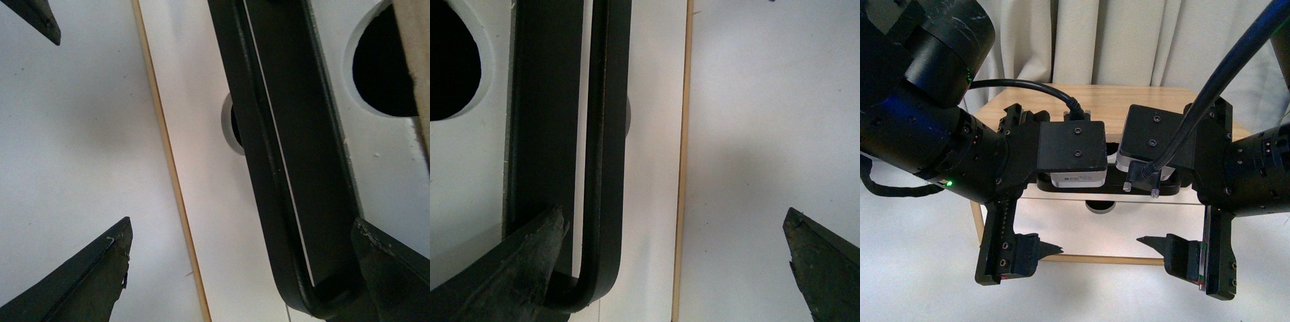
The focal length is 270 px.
3D distance between the handle at (268, 169) and the spot at pixel (100, 151) - 0.17 metres
farther item, the spot at pixel (100, 151) vs the handle at (268, 169) - the spot at pixel (100, 151)
depth at the spot at pixel (354, 282) - 0.10 metres
farther one between the spot at pixel (278, 236) and the spot at pixel (39, 104) - the spot at pixel (39, 104)
camera-nearest of the spot at pixel (25, 262) and the spot at pixel (404, 235) - the spot at pixel (404, 235)
distance from camera to the spot at pixel (189, 60) - 0.18 metres
the spot at pixel (25, 262) ↔ the spot at pixel (189, 60) distance - 0.18 metres
